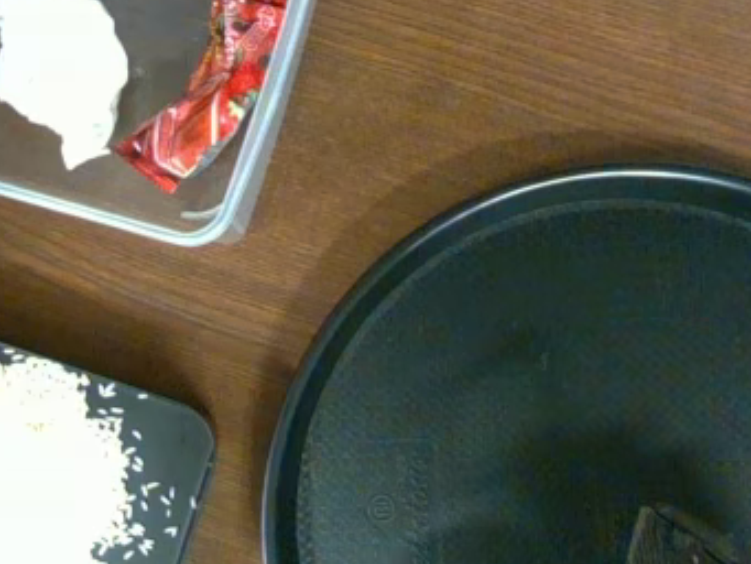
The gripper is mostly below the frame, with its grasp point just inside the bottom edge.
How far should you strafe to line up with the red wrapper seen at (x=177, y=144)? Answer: Left by 5.9 centimeters.
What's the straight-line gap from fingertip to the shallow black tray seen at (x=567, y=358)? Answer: 31.3 centimeters.
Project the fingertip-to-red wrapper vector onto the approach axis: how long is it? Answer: 30.1 centimeters.
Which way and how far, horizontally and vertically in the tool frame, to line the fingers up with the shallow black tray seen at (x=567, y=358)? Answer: Right by 14.5 centimeters / down by 12.2 centimeters.
